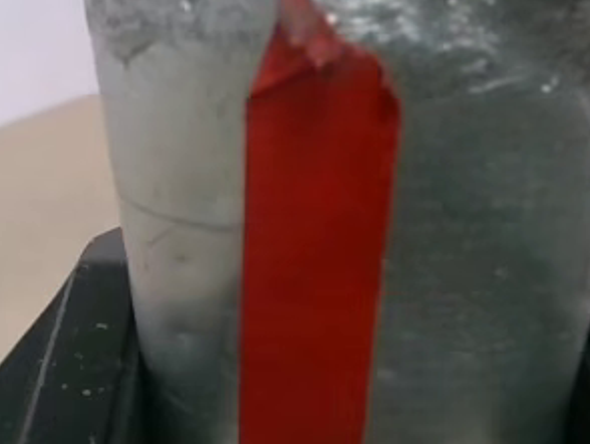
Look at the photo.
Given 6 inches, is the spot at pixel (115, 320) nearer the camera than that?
yes

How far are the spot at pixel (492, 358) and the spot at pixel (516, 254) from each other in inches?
0.3 inches

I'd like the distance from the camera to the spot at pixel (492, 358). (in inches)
2.4 inches

